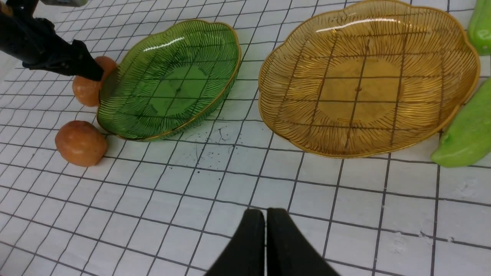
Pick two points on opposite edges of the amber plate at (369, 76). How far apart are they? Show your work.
Physical size ≈ 24.4 cm
Edge pixels: (259, 111), (472, 47)
Apparent size = √((472 - 259)² + (111 - 47)²) = 222 px
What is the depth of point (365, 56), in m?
0.467
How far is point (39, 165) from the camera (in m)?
0.586
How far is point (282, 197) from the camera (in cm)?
39.6
